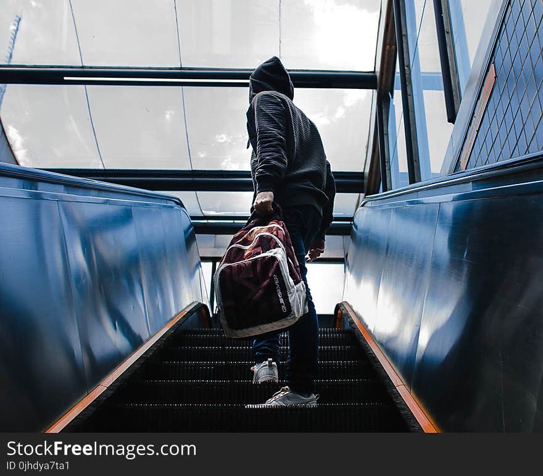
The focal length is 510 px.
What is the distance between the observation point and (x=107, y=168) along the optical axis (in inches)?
483

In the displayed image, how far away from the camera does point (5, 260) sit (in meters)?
1.96

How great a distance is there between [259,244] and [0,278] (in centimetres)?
105

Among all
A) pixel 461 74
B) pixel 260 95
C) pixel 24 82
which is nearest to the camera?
pixel 260 95

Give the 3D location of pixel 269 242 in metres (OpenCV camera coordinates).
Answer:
(-0.01, 0.02, 2.30)

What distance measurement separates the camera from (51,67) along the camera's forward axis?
10.4 meters

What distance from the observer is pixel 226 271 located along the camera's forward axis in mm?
2262

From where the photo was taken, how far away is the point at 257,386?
9.12ft

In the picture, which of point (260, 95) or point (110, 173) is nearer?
point (260, 95)

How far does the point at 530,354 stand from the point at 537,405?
14 cm

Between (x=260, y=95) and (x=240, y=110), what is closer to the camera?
(x=260, y=95)

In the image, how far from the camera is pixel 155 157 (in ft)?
40.0

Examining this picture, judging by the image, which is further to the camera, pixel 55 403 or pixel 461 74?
pixel 461 74

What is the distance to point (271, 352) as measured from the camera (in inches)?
117

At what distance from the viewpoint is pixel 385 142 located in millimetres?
10508

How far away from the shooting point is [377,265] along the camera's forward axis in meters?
3.98

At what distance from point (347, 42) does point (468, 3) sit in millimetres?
5477

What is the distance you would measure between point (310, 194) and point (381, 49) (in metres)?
8.36

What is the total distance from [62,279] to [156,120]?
32.5 feet

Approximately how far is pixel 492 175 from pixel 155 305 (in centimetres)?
289

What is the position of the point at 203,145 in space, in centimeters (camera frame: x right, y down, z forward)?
(-162, -220, 1209)

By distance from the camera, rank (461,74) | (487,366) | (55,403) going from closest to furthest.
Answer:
(487,366) → (55,403) → (461,74)

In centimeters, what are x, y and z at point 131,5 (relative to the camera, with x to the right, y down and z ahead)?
(-280, -466, 1020)
